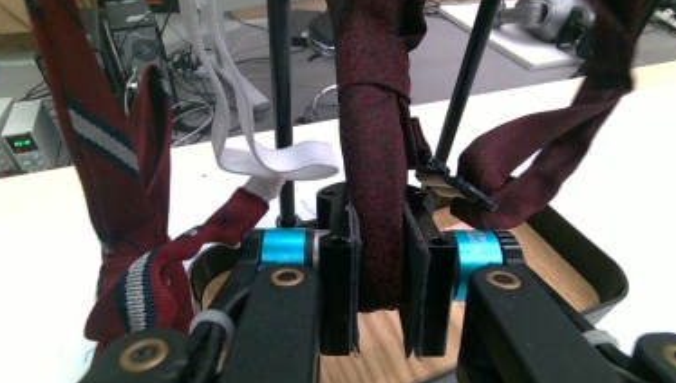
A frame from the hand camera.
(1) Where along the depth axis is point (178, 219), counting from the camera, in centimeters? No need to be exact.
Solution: Its depth is about 25 cm.
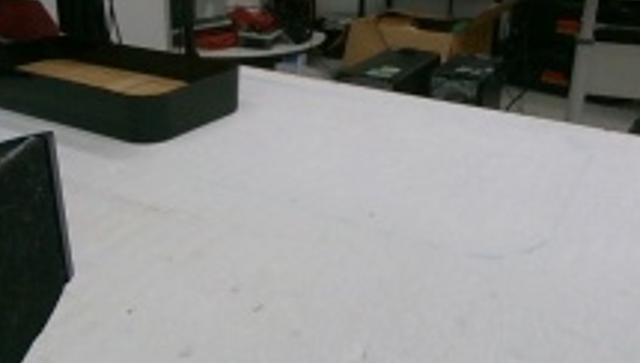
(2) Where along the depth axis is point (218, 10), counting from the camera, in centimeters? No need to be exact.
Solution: Its depth is about 310 cm.
